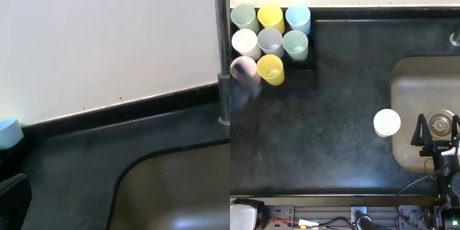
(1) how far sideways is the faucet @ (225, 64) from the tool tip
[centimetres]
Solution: Right 15.9 cm.
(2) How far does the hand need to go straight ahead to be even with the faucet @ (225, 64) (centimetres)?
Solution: ~30.1 cm.
